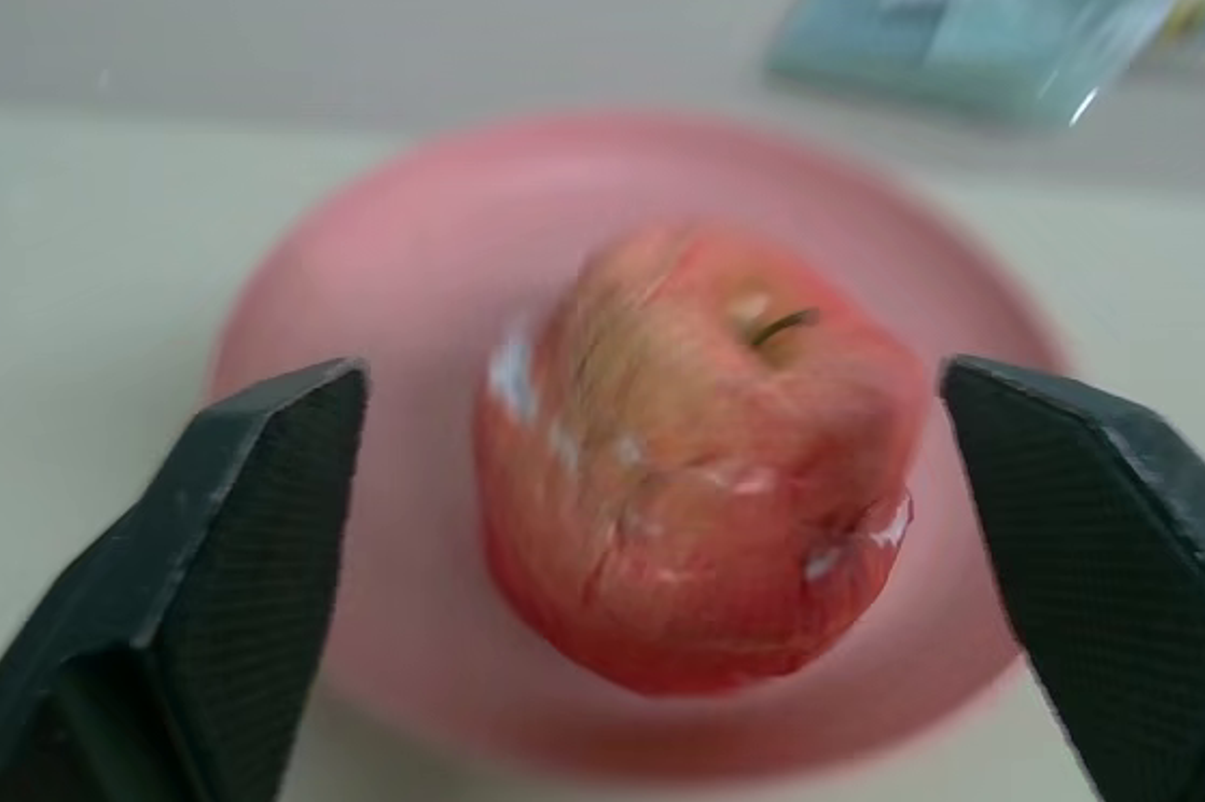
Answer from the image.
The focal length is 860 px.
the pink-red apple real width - 7.3 centimetres.
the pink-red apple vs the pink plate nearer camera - The pink-red apple.
